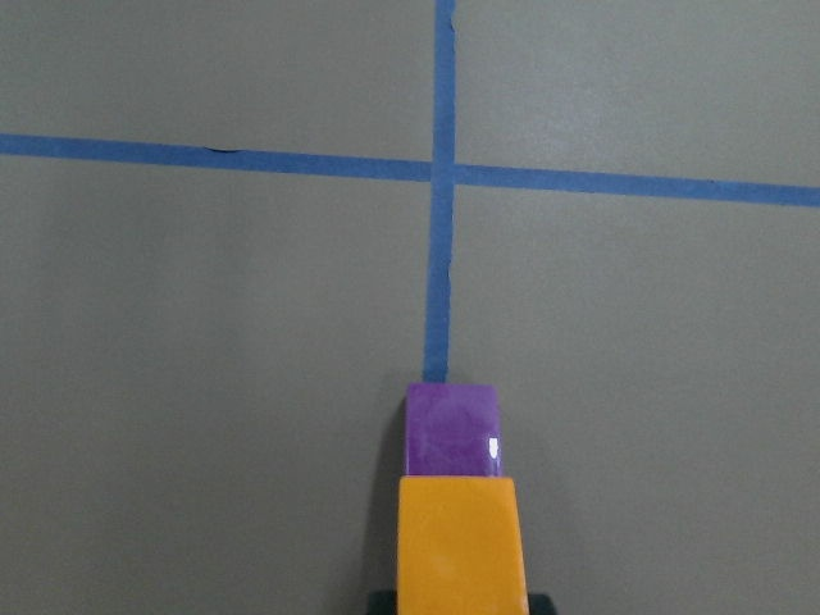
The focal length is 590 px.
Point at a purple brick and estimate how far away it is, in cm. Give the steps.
Pixel: (454, 434)
Opposite edges: (407, 428), (499, 430)
Size in the image = √((499 − 407)² + (430 − 428)²) = 92 px
True size ≈ 3.2 cm
Distance = focal length × true size ÷ size in the image = 590 × 3.2 ÷ 92 = 20.5 cm
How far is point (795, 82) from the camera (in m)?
0.283
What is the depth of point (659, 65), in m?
0.282
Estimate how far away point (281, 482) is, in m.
0.217
